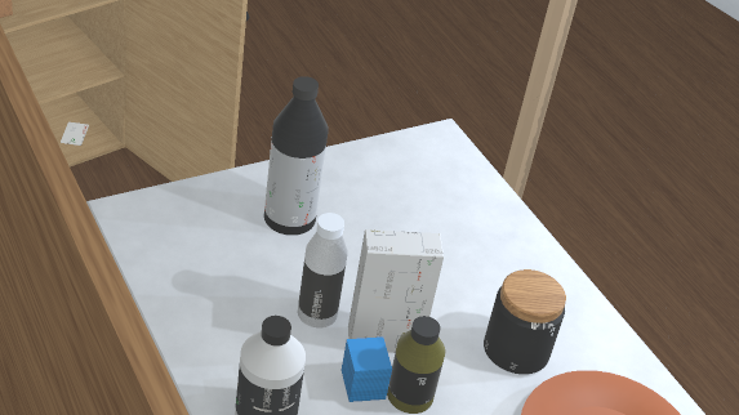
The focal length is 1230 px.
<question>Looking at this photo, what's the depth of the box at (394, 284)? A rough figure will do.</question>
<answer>About 1.4 m</answer>
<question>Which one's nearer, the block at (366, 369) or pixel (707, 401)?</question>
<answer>The block at (366, 369)</answer>
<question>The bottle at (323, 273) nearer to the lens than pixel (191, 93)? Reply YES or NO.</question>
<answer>YES</answer>
